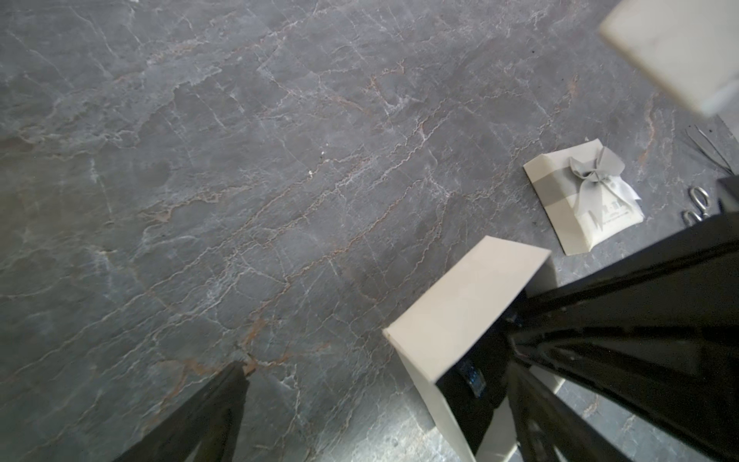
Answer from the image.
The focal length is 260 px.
To bring the bow-printed lid at (584, 196) to the box at (460, 307), should the robot move it toward the left or the right side of the image?
Left
If the robot picked up the box at (460, 307) and set it down at the bow-printed lid at (584, 196), would the object move farther from the camera or closer to the camera?
Farther
is the box at (460, 307) down or up from the bow-printed lid at (584, 196) in the frame
Down
